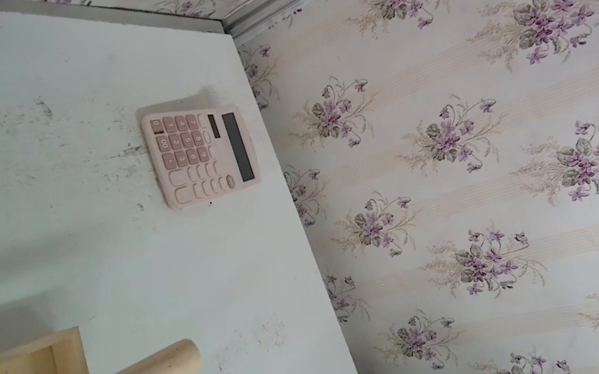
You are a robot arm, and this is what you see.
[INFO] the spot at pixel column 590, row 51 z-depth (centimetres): 53
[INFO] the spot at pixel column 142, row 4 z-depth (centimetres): 61
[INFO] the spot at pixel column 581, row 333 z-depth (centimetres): 62
